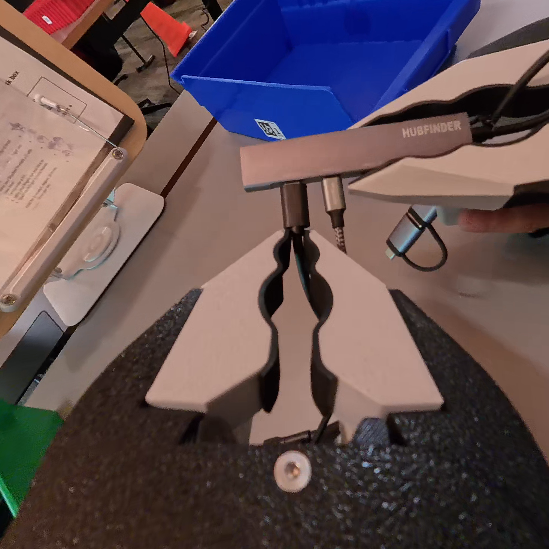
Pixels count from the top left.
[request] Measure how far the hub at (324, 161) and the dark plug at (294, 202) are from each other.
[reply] 23 millimetres
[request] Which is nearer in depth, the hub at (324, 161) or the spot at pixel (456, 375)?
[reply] The spot at pixel (456, 375)
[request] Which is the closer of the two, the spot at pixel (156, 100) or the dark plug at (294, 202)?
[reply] The dark plug at (294, 202)
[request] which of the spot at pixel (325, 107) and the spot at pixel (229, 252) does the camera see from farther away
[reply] The spot at pixel (229, 252)
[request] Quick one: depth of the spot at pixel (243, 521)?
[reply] 46 millimetres
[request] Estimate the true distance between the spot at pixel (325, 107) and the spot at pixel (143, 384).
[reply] 253 millimetres
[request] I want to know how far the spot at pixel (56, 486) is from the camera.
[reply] 56 millimetres
